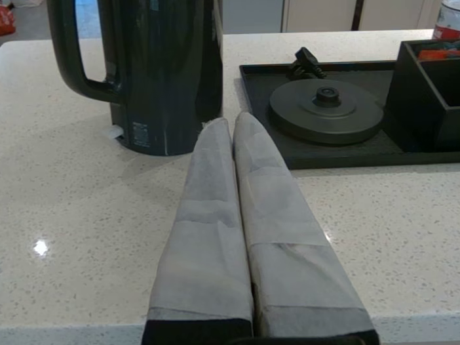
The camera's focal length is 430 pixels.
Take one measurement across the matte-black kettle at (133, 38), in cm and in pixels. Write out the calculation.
Real size ≈ 17.2 cm
Edges: (52, 38), (221, 38)
Size in the image = 221 − 52 = 169 px
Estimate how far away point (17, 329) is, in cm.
32.3
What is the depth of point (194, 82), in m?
0.452
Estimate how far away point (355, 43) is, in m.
0.749
